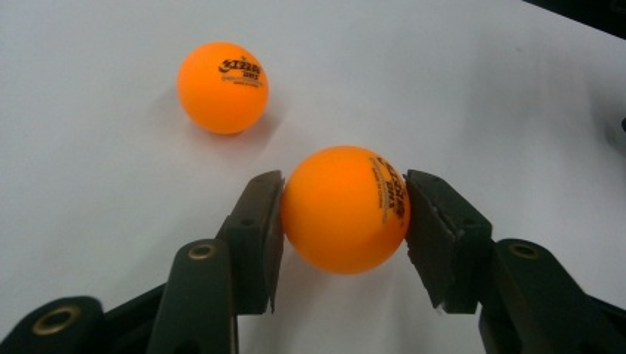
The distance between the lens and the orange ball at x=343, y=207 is 0.074 meters.
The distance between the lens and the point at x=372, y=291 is 0.127 meters.
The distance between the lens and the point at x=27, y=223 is 0.121 meters.
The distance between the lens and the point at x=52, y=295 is 0.109 meters.
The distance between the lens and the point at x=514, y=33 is 0.259 meters.
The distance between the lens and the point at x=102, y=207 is 0.129 meters.
